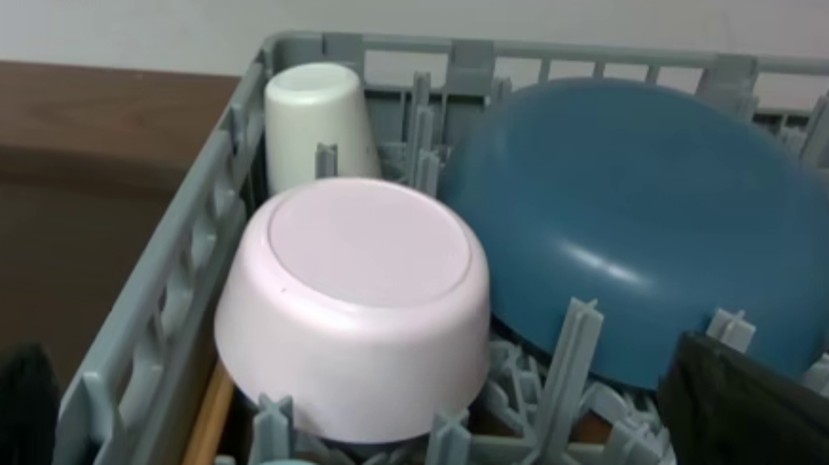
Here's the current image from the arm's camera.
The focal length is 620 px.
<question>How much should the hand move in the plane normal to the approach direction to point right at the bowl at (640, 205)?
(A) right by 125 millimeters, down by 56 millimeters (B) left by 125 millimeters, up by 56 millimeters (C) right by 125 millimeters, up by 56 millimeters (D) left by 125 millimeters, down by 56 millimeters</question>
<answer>A</answer>
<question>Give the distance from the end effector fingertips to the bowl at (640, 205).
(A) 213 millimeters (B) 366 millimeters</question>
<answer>A</answer>
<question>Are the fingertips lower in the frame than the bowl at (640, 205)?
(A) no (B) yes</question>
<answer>B</answer>
